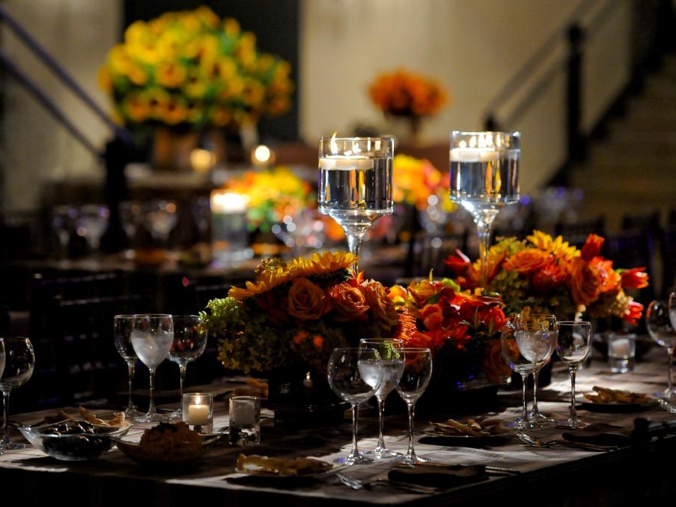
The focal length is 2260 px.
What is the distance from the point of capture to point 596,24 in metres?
22.4

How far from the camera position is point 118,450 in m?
4.15

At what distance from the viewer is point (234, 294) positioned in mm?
4473

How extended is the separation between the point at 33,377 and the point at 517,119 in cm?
1739

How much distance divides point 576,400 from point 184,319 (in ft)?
3.19

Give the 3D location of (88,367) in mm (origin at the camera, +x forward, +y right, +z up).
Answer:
(5780, -638, -292)

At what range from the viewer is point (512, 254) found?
217 inches

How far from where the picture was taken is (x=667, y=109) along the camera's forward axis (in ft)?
70.0

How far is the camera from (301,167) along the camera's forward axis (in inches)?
733

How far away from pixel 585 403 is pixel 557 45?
58.8 feet

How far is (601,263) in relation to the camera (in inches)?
213

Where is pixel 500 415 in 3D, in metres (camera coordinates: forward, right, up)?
(4.83, 0.35, -0.35)

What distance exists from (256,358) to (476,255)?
6.26 metres

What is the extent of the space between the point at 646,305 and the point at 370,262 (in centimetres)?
308

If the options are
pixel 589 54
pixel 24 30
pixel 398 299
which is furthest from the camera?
pixel 589 54

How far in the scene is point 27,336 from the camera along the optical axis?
7250 millimetres

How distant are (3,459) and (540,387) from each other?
1848 millimetres

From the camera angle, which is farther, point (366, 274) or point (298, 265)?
point (366, 274)

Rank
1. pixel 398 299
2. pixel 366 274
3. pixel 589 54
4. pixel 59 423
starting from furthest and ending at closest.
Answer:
1. pixel 589 54
2. pixel 366 274
3. pixel 398 299
4. pixel 59 423

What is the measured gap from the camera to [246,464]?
148 inches

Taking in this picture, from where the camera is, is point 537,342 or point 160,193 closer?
point 537,342

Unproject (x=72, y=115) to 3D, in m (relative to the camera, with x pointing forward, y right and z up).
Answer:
(17.03, -2.00, 1.05)
